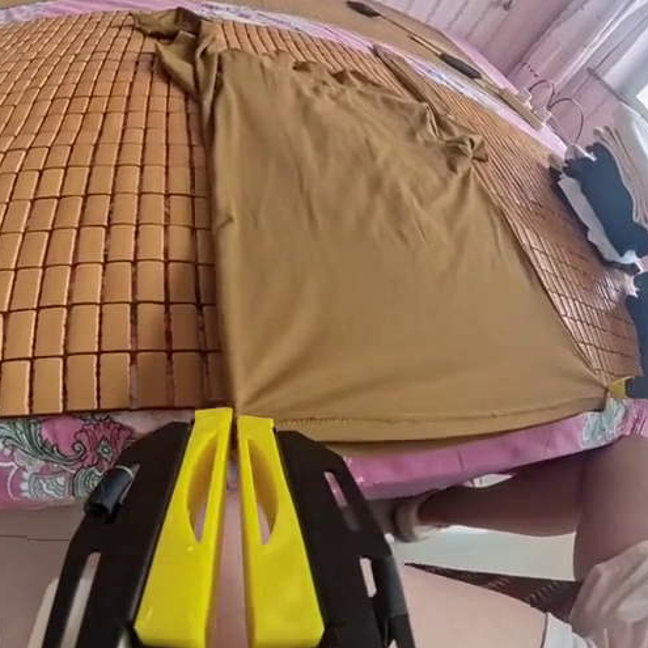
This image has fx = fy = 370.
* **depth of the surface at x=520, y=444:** 0.401 m
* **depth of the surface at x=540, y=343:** 0.481 m
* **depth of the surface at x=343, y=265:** 0.377 m
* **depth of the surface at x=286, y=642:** 0.049 m
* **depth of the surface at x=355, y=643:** 0.050 m
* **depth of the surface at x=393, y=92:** 0.724 m
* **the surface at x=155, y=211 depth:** 0.318 m
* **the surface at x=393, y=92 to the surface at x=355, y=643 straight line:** 0.882 m
